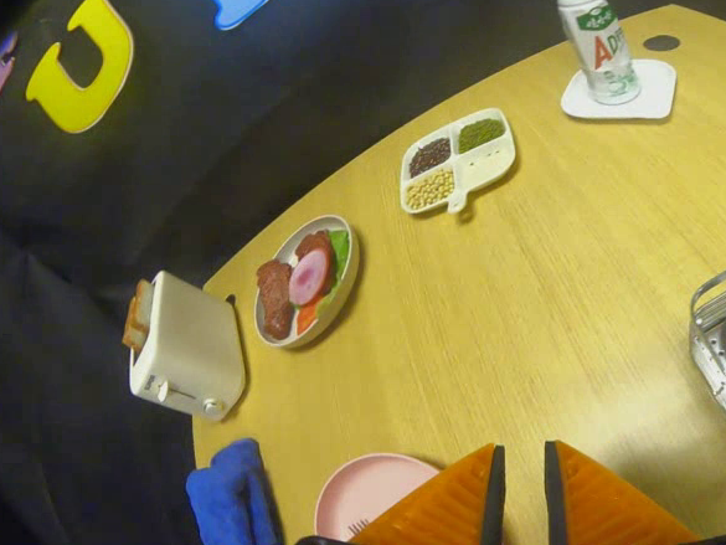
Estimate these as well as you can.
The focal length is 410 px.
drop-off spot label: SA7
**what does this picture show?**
a robot gripper's view of a wooden table set with a toaster, food in a bowl, a divided tray, a plate and a can.

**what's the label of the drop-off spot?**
it's SA7

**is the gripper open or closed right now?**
it's slightly open, with a narrow gap between the two fingers.

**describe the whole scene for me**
a light wooden table with a curved edge holds a white toaster with bread in it, a bowl of food, a divided tray of beans and grains, a pink plate and a can on a white coaster. a blue cloth sits near the table's edge, and part of a metal rack or basket shows on the right. the background is dark with some bright colourful shapes, and two orange gripper fingers poke in from the bottom.

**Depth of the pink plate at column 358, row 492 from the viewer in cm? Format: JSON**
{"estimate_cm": 33.5}

